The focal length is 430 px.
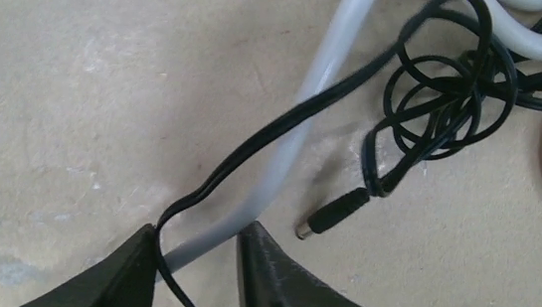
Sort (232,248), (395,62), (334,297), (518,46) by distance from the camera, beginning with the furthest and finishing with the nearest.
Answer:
(232,248), (395,62), (518,46), (334,297)

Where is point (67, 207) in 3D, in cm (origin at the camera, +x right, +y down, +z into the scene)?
(-8.1, 2.1, 16.2)

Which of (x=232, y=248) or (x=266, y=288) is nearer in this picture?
(x=266, y=288)

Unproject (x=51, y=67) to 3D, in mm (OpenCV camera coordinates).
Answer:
(-77, -30, 143)

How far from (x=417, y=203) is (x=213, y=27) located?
0.10 metres

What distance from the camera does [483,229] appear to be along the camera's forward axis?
0.18 m

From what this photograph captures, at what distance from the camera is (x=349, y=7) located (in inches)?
5.48

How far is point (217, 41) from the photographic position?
0.477 ft

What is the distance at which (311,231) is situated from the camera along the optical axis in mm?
174

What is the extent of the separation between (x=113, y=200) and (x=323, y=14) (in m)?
0.10

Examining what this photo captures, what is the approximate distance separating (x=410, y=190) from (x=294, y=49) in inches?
2.84

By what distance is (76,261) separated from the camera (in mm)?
171

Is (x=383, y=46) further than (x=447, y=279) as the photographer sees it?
No

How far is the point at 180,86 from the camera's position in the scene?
150mm

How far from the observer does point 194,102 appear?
0.15m

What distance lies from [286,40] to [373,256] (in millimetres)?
96

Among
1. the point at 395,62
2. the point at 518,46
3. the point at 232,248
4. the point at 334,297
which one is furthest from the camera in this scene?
the point at 232,248

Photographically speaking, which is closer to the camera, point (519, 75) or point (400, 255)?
point (519, 75)

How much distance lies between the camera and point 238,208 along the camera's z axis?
0.548 ft

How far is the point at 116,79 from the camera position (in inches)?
5.77

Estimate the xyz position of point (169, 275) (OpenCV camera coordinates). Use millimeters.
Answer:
(-43, 51, 174)

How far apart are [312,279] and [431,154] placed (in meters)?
0.09

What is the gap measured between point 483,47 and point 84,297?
0.424ft
